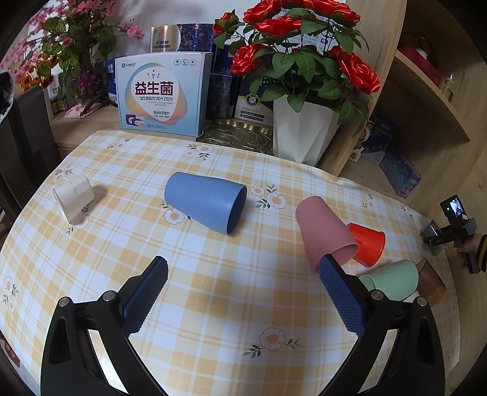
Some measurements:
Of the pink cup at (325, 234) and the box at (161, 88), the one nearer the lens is the pink cup.
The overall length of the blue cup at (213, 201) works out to 5 inches.
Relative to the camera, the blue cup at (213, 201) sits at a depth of 9 inches.
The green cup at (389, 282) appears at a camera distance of 7 inches.
